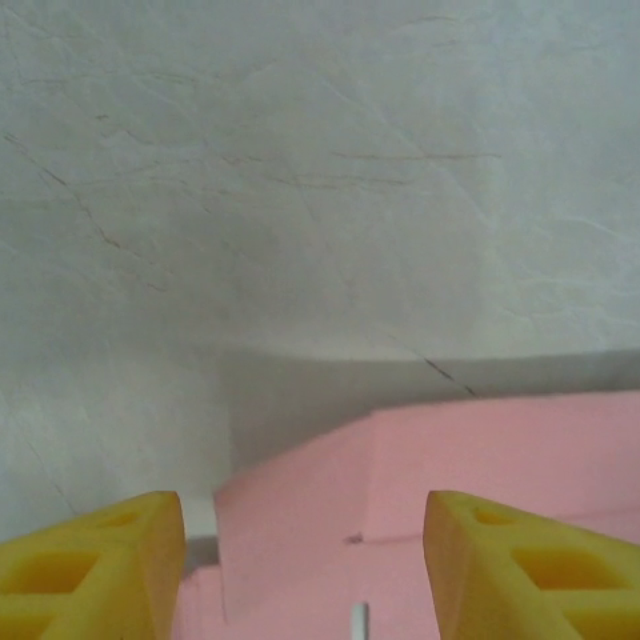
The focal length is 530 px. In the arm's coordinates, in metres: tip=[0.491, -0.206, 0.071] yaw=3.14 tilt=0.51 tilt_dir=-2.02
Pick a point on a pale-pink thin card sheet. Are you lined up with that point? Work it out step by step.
Pale-pink thin card sheet: at (547, 467)
Spot straight below the gripper: (264, 459)
Offset right in the image ~ 0.083 m
Offset up in the image ~ -0.008 m
Image right, in the arm's axes = (cos(yaw), sin(yaw)) = (cos(3.14), sin(3.14)) = (-1.000, 0.002)
Image up, in the arm's axes = (-sin(yaw), cos(yaw)) = (-0.002, -1.000)
Move = offset right * image right + offset up * image up = 0.083 * (-1.000, 0.002) + (-0.008) * (-0.002, -1.000) = (-0.083, 0.008) m
Goal = tip + move = (0.491, -0.206) + (-0.083, 0.008) = (0.408, -0.198) m
Distance to move = sqrt((-0.083)**2 + 0.008**2) = 0.083 m
Lined up (within 0.02 m)? 0.083 >= 0.02, so no
